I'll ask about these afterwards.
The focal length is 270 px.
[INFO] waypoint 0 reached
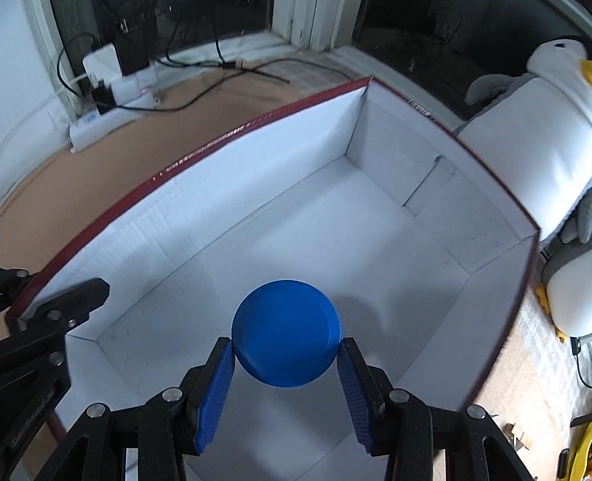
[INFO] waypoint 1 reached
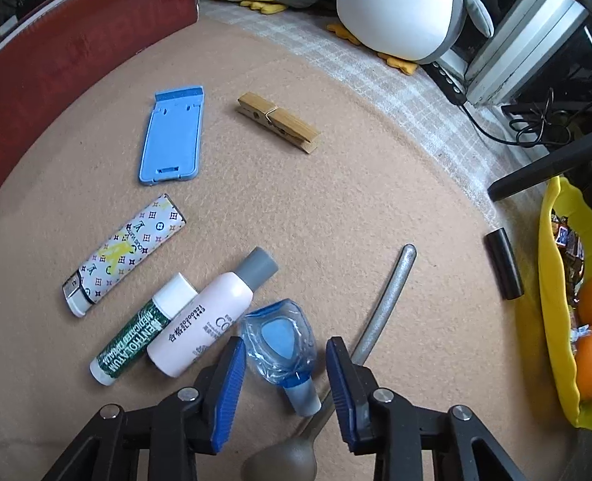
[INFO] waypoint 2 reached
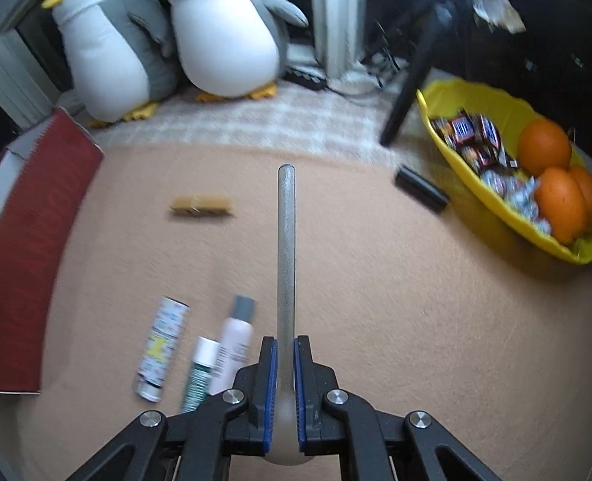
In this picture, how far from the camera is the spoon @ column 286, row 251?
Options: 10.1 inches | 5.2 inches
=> 5.2 inches
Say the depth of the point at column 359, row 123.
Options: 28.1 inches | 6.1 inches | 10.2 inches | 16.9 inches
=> 10.2 inches
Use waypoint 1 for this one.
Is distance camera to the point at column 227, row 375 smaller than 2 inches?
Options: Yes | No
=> No
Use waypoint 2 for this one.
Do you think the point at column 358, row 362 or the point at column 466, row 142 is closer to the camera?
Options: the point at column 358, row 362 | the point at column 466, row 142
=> the point at column 358, row 362
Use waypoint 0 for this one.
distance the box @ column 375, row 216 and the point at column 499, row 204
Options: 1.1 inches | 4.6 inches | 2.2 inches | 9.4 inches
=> 4.6 inches
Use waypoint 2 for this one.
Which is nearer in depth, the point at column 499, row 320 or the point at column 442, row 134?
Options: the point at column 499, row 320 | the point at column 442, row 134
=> the point at column 499, row 320
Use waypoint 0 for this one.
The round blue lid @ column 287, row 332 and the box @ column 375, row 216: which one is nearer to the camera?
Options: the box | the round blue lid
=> the round blue lid
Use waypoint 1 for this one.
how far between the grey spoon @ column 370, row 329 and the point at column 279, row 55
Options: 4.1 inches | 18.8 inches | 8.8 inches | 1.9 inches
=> 8.8 inches
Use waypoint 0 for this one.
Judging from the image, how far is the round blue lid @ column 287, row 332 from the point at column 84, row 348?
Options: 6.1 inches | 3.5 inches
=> 6.1 inches
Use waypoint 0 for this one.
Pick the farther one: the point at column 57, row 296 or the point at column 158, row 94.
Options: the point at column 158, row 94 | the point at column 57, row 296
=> the point at column 158, row 94
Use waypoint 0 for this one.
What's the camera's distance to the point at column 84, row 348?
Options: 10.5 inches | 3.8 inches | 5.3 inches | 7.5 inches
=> 5.3 inches
